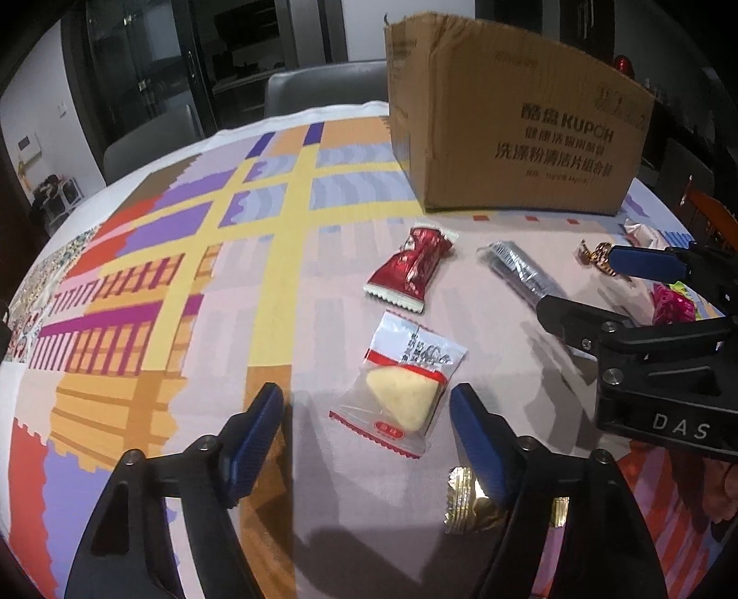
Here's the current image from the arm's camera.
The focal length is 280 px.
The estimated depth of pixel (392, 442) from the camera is 11.2 cm.
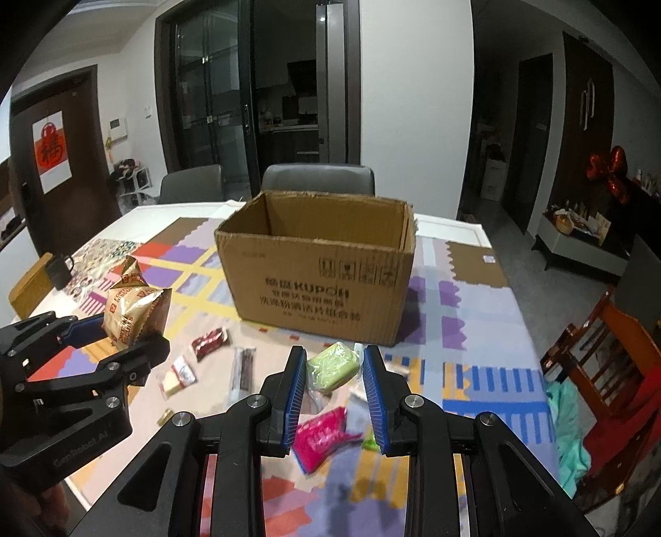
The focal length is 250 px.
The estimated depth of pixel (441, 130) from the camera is 107.8 cm.
